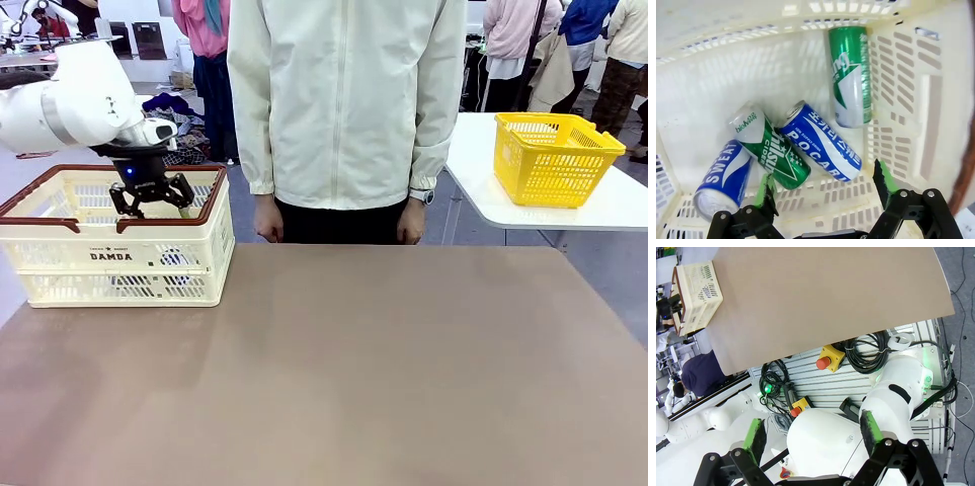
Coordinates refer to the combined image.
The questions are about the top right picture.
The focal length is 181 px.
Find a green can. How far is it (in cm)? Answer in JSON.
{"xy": [851, 74], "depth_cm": 21.6}
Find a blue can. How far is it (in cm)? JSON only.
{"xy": [822, 142], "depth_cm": 23.3}
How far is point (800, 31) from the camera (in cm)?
22.8
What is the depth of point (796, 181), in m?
0.245
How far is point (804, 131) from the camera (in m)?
0.225
